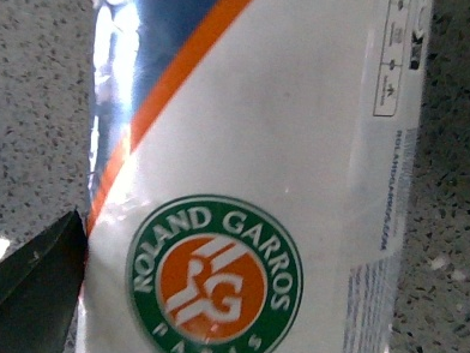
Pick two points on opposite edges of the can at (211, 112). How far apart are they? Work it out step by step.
True size ~ 6.0 cm
Opposite edges: (92, 106), (417, 123)
Size in the image = sqrt((417 - 92)**2 + (123 - 106)**2) = 325 px
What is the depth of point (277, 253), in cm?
7.8
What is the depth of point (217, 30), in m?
0.075
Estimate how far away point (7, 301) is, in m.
0.072
